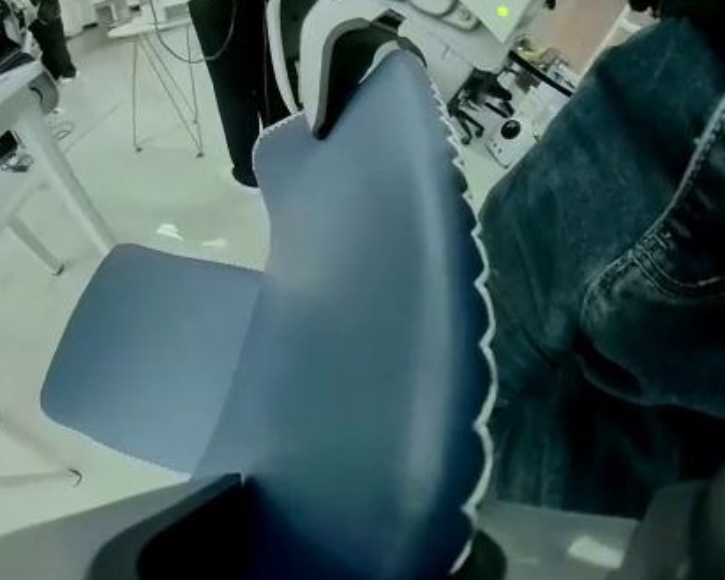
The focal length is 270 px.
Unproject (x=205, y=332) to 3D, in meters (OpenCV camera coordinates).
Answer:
(-0.256, 0.064, 0.382)

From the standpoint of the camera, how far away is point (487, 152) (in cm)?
219.3

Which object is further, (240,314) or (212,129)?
(212,129)

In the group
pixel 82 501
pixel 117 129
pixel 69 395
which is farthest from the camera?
pixel 117 129

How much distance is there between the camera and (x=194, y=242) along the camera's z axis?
0.944m

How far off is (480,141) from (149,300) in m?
2.697

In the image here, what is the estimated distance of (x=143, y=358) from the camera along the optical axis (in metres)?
0.325

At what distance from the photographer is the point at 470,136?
7.147 ft

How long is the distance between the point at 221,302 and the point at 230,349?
0.091 meters

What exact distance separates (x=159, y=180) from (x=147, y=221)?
271 millimetres

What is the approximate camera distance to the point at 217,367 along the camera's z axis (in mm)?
361

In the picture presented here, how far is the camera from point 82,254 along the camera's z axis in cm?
73.4

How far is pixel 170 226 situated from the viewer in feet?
3.090

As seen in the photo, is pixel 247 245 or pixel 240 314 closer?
pixel 240 314

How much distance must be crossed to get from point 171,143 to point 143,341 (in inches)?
55.91

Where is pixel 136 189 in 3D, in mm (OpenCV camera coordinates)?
(-1032, -549, 982)

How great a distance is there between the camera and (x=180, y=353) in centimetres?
35.1

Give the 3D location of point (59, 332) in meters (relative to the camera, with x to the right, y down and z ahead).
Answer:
(-1.079, 0.096, 0.564)

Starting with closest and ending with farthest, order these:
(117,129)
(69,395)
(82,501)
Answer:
(69,395) < (82,501) < (117,129)

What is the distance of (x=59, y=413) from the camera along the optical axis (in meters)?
0.224

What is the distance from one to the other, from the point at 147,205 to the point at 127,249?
2.623 ft

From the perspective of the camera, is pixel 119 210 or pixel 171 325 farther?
pixel 119 210

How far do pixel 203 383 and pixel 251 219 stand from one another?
0.898 metres
